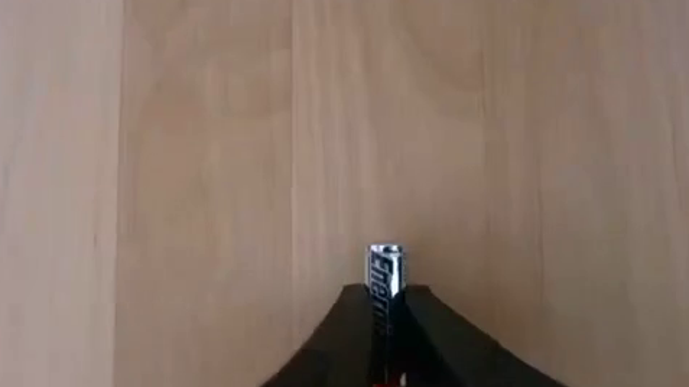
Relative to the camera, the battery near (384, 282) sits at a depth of 92 mm.
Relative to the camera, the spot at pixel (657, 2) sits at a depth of 87 mm.
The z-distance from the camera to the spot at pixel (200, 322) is 92 mm.
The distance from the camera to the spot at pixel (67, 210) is 104 mm.
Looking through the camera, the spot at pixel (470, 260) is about 89 mm away.
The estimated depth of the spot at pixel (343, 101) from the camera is 96 mm.
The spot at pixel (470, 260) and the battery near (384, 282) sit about 17 mm from each other.
